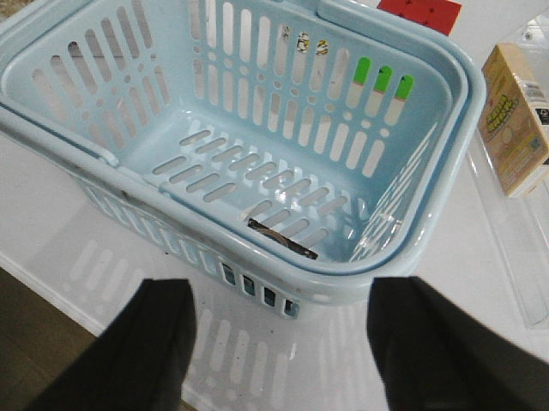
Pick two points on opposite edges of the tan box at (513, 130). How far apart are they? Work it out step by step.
True span ≈ 17.2 cm
Endpoints: (513, 44), (513, 196)
Span in the image = 196 − 44 = 152 px
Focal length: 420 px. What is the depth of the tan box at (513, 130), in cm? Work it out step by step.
Depth = focal length × true span / span in the image = 420 × 17.2 / 152 = 47.5 cm
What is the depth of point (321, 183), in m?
0.46
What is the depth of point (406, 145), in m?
0.38
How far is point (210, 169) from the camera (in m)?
0.46
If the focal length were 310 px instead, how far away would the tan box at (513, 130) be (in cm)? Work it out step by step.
Depth = focal length × true span / span in the image = 310 × 17.2 / 152 = 35.1 cm
